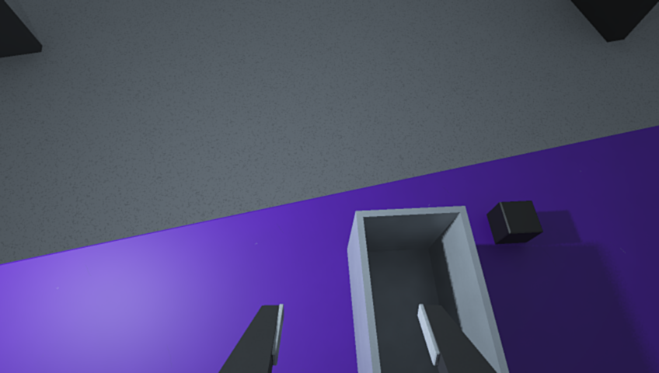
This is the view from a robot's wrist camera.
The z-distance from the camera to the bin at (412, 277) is 11.7 inches.
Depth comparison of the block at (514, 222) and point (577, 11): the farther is point (577, 11).
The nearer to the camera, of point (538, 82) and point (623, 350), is point (623, 350).
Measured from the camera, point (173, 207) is 42.7 inches away.
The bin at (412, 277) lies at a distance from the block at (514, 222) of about 3.8 inches.
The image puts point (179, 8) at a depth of 59.7 inches.
